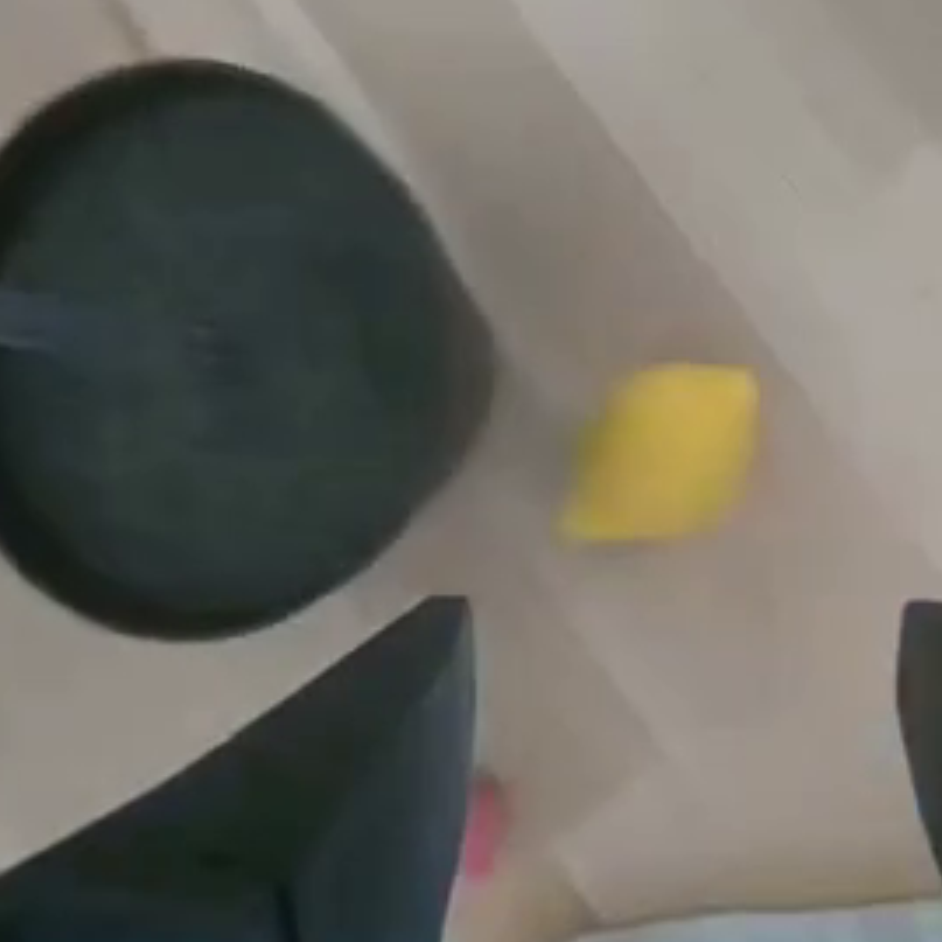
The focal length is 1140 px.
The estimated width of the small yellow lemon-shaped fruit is 1.9 inches.
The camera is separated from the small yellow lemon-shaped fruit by 11.7 inches.
